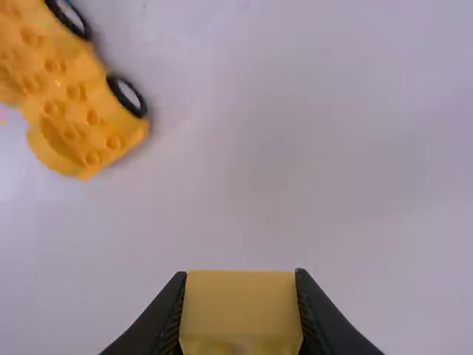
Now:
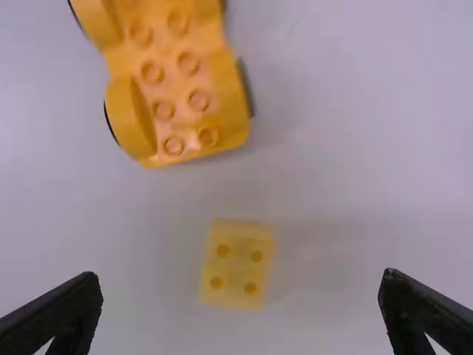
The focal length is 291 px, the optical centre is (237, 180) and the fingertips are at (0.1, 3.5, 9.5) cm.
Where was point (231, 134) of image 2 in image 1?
[129, 135]
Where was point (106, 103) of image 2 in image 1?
[30, 146]
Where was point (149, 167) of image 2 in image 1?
[87, 179]
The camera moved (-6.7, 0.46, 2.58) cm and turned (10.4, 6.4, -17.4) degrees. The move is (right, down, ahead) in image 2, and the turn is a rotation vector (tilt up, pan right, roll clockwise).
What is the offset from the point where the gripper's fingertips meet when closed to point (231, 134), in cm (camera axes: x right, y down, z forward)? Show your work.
Match in image 1: (129, 135)
Lens distortion: small
Corrected for the turn = (129, 135) rotated by (-10.4, -6.4, 17.4) degrees = (105, 151)
Shift in x = 105 - 231 = -126 px
Pixels from centre = 105 - 237 = -132 px
Depth = (focal length × move right - pixels from centre × move ahead) / shift = (291 × (-6.7) - (-132) × 2.58) / (-126) = (-1949.7 - (-340.56)) / (-126) = -1609.14 / (-126) = 12.8 cm
Right of the camera = (x - centre x) × depth / focal length = (231 - 237) × 12.8 / 291 = -0.3 cm
Down from the camera = (y - centre y) × depth / focal length = (134 - 180) × 12.8 / 291 = -2.0 cm
Offset = (right, down, depth) - fingertips = (-0.3, -2.0, 12.8) - (0.1, 3.5, 9.5) = (-0.4, -5.5, 3.3) cm
Would closing now pinch that exact spot? no
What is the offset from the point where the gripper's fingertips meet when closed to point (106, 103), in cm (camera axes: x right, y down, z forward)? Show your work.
Match in image 1: (30, 146)
Lens distortion: small
Corrected for the turn = (30, 146) rotated by (-10.4, -6.4, 17.4) degrees = (-3, 128)
Shift in x = -3 - 106 = -109 px
Pixels from centre = -3 - 237 = -240 px
Depth = (focal length × move right - pixels from centre × move ahead) / shift = (291 × (-6.7) - (-240) × 2.58) / (-109) = (-1949.7 - (-619.2)) / (-109) = -1330.5 / (-109) = 12.2 cm
Right of the camera = (x - centre x) × depth / focal length = (106 - 237) × 12.2 / 291 = -5.5 cm
Down from the camera = (y - centre y) × depth / focal length = (103 - 180) × 12.2 / 291 = -3.2 cm
Offset = (right, down, depth) - fingertips = (-5.5, -3.2, 12.2) - (0.1, 3.5, 9.5) = (-5.6, -6.7, 2.7) cm
Would closing now pinch that exact spot? no
